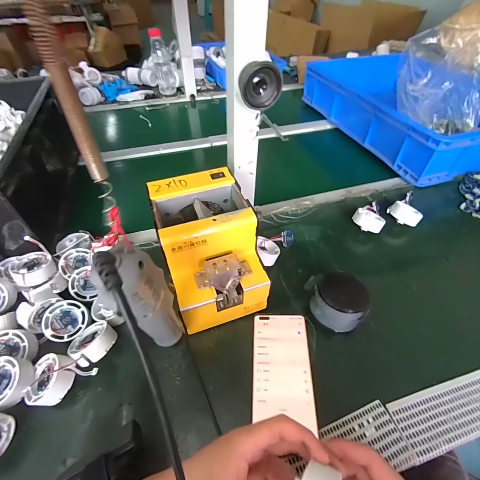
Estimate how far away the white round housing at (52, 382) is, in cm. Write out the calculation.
Edge pixels: (49, 353), (49, 406)
Actual size ≈ 6.4 cm
Size in pixels = 406 − 353 = 53 px
Focal length ≈ 260 px
Depth = focal length × actual size / size in pixels = 260 × 6.4 / 53 = 31.4 cm
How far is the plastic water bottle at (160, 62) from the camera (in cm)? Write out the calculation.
Edge pixels: (154, 27), (170, 96)
Actual size ≈ 25.6 cm
Size in pixels = √((170 − 154)² + (96 − 27)²) = 71 px
Depth = focal length × actual size / size in pixels = 260 × 25.6 / 71 = 93.7 cm
